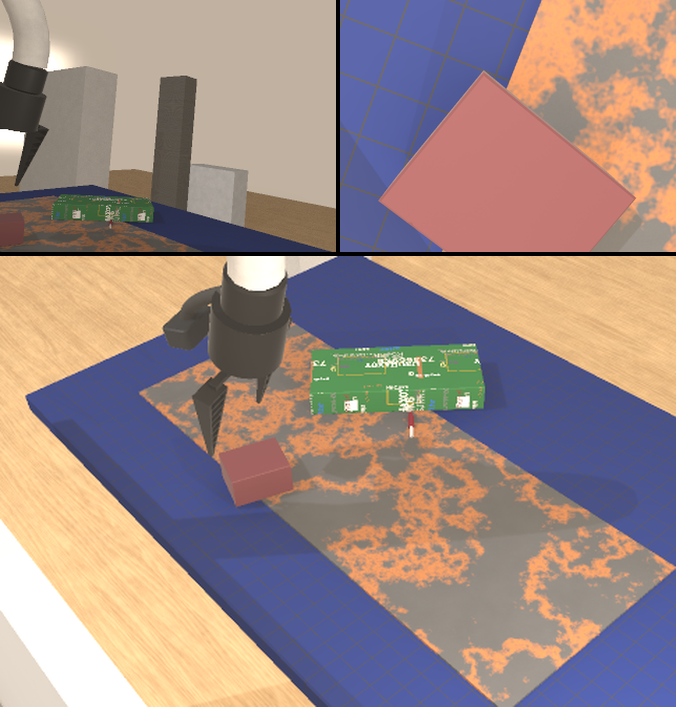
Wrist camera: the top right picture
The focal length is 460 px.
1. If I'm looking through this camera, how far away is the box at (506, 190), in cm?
15.3
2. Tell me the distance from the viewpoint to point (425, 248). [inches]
7.7
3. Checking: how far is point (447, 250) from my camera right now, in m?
0.155
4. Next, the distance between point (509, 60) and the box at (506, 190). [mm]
59
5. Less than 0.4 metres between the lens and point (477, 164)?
yes
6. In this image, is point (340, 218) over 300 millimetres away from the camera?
no
